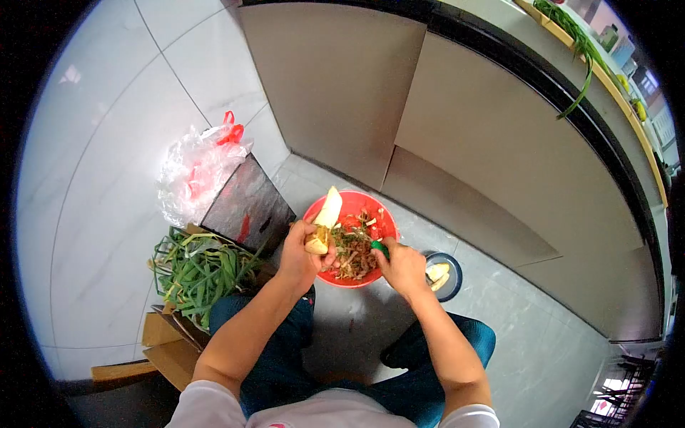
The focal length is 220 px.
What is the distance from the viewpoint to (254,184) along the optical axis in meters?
0.51

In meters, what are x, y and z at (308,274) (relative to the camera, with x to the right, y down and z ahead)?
(-0.071, 0.083, 0.347)

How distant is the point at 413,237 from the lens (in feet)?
3.08

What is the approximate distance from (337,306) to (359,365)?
0.877 feet

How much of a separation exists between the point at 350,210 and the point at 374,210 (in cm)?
9.3

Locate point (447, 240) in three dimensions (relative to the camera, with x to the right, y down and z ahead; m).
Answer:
(0.420, 0.069, 0.900)

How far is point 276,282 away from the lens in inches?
12.06

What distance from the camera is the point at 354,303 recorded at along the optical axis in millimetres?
812

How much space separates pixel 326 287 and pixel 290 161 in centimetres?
59.6

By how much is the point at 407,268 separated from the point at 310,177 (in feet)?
2.32

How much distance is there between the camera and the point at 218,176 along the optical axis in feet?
1.24

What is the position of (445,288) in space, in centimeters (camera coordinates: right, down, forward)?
(36.4, 25.1, 77.3)

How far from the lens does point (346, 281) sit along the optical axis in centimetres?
60.3

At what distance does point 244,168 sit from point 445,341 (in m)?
0.53

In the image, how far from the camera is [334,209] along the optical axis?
394 millimetres

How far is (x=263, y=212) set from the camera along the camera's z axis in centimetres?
60.7

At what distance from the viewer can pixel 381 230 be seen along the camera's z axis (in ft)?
2.20

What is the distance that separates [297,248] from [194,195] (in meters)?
0.29
